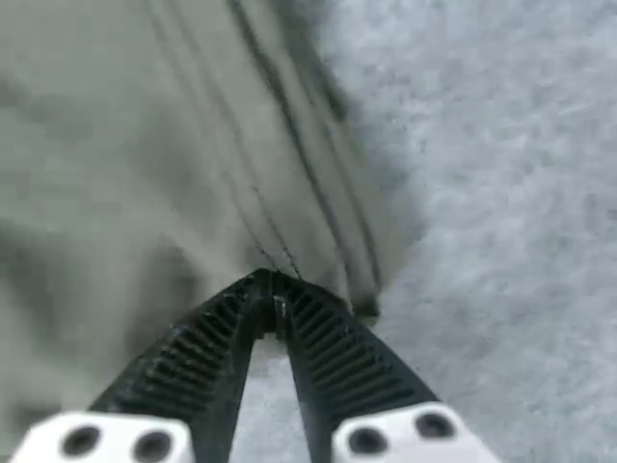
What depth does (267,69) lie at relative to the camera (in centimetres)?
11.0

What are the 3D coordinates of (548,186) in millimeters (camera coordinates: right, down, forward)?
(78, -13, 140)

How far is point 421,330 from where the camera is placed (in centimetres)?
15.6

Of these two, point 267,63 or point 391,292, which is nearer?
point 267,63

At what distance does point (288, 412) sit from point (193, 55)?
0.127 m

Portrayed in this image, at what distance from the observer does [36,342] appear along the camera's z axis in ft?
0.428

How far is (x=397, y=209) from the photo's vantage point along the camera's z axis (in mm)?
141

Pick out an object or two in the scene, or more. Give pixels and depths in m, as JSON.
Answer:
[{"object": "green shirt", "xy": [116, 144], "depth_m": 0.115}]

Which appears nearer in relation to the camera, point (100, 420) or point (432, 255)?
point (100, 420)

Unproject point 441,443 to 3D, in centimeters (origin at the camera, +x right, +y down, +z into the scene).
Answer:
(2.3, 3.6, 7.3)

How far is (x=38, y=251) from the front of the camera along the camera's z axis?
123 mm

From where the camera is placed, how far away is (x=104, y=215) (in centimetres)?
12.0

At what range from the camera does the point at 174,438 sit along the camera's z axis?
0.072 meters

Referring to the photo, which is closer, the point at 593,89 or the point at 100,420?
the point at 100,420

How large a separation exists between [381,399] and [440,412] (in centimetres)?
1.1

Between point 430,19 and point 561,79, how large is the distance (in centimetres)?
4.4

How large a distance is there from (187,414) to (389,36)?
0.353 feet

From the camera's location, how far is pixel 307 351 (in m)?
0.098
